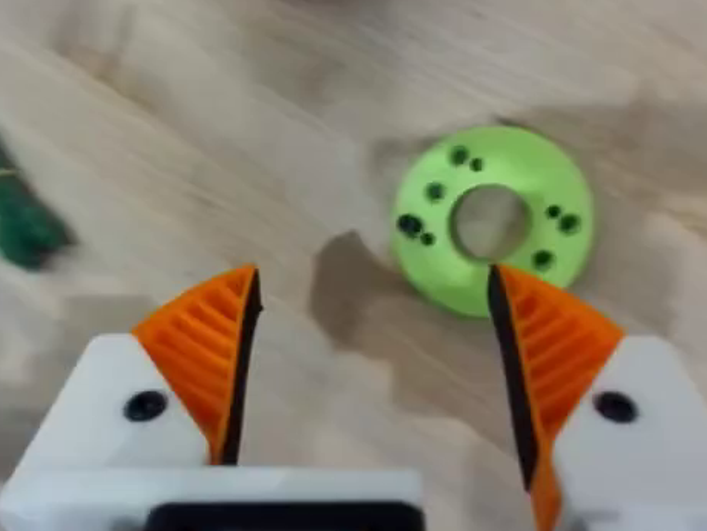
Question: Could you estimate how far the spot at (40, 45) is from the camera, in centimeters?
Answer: roughly 32.0 cm

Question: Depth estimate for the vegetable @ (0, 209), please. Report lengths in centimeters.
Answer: roughly 31.4 cm

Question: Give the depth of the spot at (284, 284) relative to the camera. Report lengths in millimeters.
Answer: roughly 303 mm

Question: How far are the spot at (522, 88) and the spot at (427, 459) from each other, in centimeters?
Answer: roughly 19.5 cm

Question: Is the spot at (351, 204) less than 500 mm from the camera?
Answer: yes

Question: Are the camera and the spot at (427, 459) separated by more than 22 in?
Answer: no

